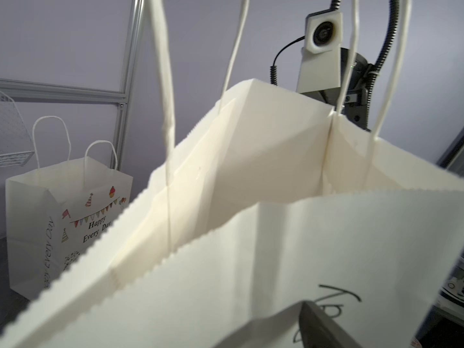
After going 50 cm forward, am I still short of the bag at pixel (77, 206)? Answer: No.
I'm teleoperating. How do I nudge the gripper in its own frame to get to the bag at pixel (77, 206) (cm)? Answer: The gripper should go 24.6 cm left, 13.2 cm down and 31.0 cm forward.
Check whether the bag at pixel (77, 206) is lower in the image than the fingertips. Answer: No.
